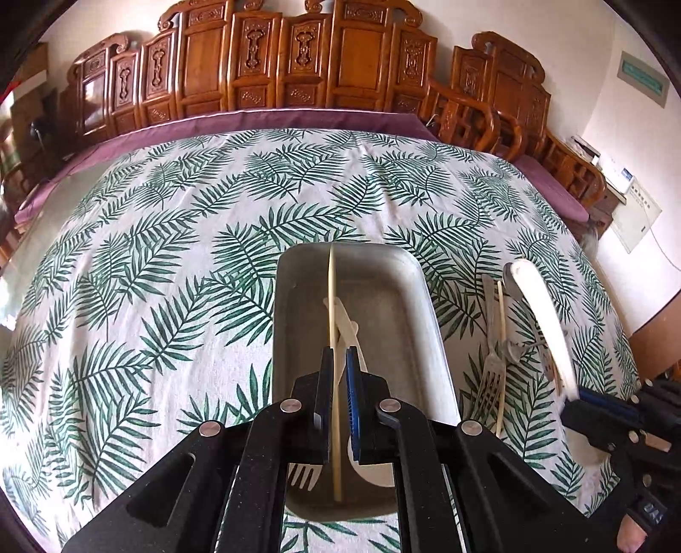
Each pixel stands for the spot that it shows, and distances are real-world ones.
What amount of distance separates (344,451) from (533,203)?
636 mm

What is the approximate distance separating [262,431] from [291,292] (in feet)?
0.59

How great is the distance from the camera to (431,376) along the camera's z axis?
0.19m

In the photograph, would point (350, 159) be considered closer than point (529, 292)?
No

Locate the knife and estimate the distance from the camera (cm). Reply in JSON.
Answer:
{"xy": [541, 311], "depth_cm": 10.5}

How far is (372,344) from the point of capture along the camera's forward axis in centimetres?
23.1

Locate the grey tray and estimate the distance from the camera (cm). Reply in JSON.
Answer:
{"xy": [430, 323], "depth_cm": 19.8}

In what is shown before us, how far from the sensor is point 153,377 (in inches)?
7.27

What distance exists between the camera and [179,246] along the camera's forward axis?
0.27m

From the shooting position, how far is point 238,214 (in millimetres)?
315

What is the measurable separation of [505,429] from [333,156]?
48.0cm

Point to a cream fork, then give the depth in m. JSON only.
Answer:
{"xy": [302, 474], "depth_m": 0.149}

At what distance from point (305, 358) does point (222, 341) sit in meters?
0.08

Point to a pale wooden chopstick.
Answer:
(331, 298)

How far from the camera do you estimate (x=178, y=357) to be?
20.1 centimetres

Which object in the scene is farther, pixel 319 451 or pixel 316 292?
pixel 316 292

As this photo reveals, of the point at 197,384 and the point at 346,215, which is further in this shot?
the point at 346,215

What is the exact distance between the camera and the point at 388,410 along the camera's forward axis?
0.248 feet

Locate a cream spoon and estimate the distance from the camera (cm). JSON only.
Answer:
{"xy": [375, 468], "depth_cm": 14.6}

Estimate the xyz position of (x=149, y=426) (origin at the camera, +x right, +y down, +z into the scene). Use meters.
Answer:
(-0.165, 0.118, 0.158)

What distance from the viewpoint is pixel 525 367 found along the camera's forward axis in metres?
0.23

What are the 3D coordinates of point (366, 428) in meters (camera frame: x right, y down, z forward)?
(0.008, 0.042, 0.071)
